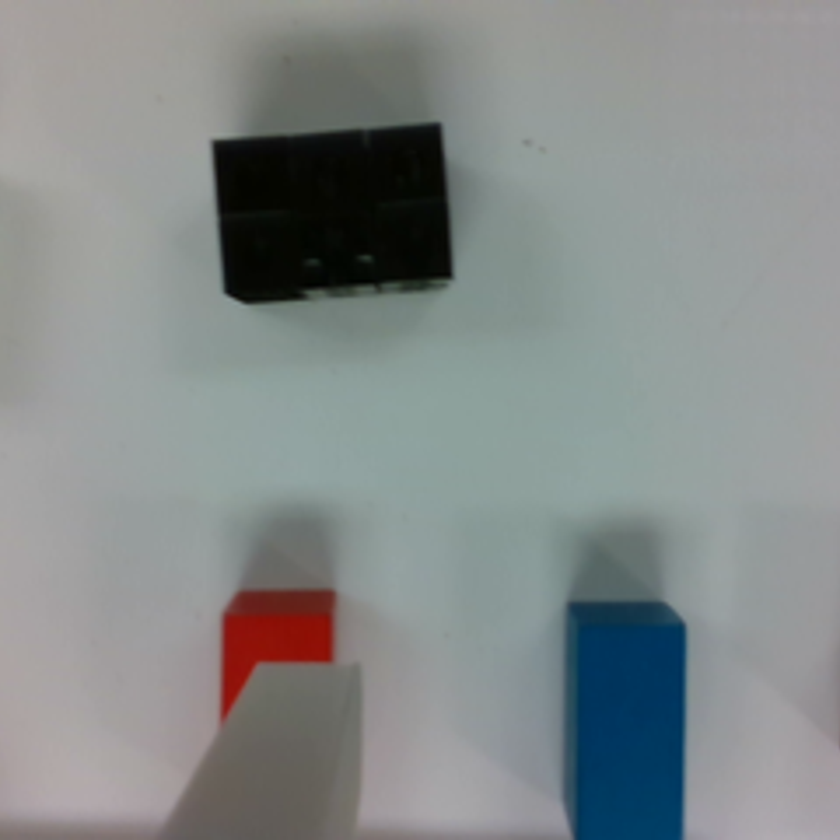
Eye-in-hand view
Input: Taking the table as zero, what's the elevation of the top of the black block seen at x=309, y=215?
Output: ~37 millimetres.
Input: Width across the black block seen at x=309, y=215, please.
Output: ~37 millimetres.
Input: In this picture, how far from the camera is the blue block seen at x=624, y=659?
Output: ~265 millimetres.
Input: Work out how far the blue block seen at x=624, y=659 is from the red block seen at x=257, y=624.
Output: ~91 millimetres.
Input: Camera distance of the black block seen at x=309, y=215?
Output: ~258 millimetres.
